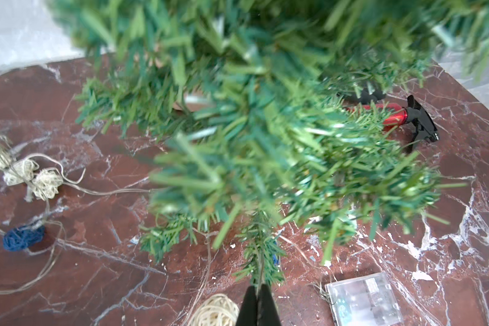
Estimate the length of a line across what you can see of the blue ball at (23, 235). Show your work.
Actual size ~ 2.4 cm
Endpoints: (21, 226), (26, 248)
Size in the image = sqrt((26 - 21)**2 + (248 - 226)**2) = 23 px
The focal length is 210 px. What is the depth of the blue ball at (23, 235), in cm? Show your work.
Distance from the camera = focal length * actual size / size in the image = 210 * 2.4 / 23 = 21.9 cm
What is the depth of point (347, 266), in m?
0.277
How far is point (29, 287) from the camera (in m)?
0.227
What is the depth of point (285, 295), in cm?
25.2
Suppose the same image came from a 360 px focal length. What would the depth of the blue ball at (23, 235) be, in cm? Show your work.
Distance from the camera = focal length * actual size / size in the image = 360 * 2.4 / 23 = 37.6 cm
